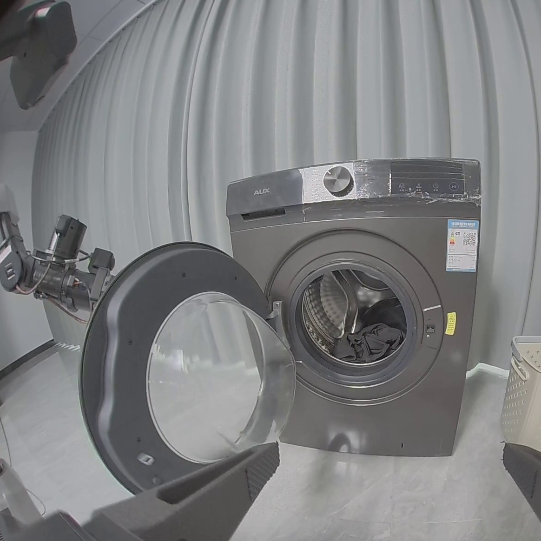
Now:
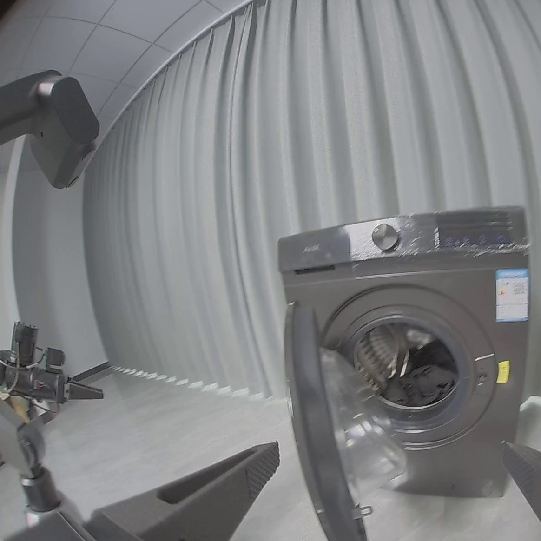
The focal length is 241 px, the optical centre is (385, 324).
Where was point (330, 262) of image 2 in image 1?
[280, 205]
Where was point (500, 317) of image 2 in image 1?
[449, 266]
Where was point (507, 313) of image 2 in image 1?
[456, 263]
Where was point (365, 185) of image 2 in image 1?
[324, 141]
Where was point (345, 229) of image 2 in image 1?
[298, 172]
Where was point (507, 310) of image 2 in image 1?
[457, 260]
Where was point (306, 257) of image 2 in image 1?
[255, 200]
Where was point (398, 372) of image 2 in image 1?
[347, 332]
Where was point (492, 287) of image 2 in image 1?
[443, 236]
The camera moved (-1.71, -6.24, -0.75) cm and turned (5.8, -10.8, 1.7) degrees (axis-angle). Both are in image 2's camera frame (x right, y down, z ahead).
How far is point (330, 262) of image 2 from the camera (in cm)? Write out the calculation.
In image 1: (280, 205)
Lens distortion: too large to triangulate
Depth ≈ 53.4 cm
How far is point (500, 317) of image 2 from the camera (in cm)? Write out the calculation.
In image 1: (449, 266)
Lens distortion: too large to triangulate
Depth ≈ 48.0 cm
